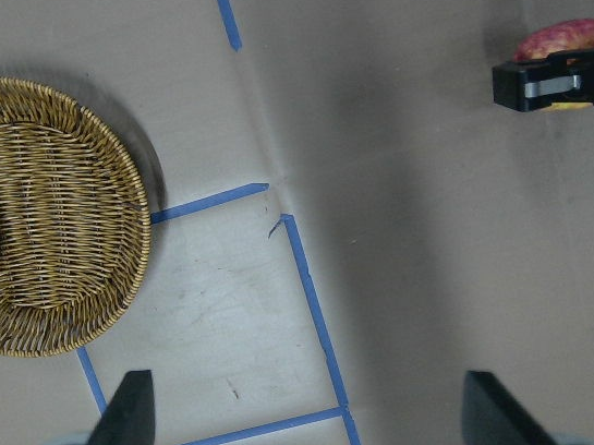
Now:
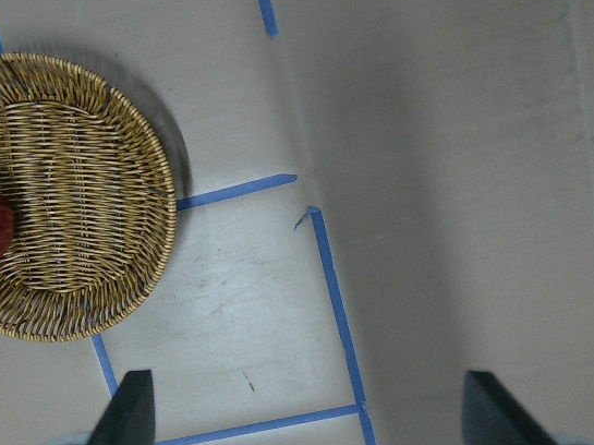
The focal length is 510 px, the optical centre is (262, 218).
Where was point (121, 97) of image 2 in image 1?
[91, 115]
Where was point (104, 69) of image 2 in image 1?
[76, 89]
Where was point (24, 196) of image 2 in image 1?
[5, 216]
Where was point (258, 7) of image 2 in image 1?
[222, 22]
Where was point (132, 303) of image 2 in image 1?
[112, 316]
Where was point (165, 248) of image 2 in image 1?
[141, 260]
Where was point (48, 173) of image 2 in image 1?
[27, 193]
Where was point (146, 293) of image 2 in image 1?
[125, 306]
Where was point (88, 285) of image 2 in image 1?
[71, 300]
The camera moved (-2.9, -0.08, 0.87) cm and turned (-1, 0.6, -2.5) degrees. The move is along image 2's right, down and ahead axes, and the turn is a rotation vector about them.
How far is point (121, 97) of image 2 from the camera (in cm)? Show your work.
In image 1: (91, 115)
Lens distortion: small
Without the rotation = (91, 115) rotated by (1, -0.6, 2.5) degrees = (89, 98)
Shift in x = 89 - 121 = -32 px
Pixels from centre = 89 - 262 = -173 px
Depth = (focal length * move right - pixels from centre * move ahead) / shift = (510 * (-2.9) - (-173) * 0.87) / (-32) = (-1479 - (-150.51)) / (-32) = -1328.49 / (-32) = 41.5 cm
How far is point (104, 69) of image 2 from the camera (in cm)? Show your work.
In image 1: (76, 89)
Lens distortion: small
Without the rotation = (76, 89) rotated by (1, -0.6, 2.5) degrees = (75, 71)
Shift in x = 75 - 104 = -29 px
Pixels from centre = 75 - 262 = -187 px
Depth = (focal length * move right - pixels from centre * move ahead) / shift = (510 * (-2.9) - (-187) * 0.87) / (-29) = (-1479 - (-162.69)) / (-29) = -1316.31 / (-29) = 45.4 cm
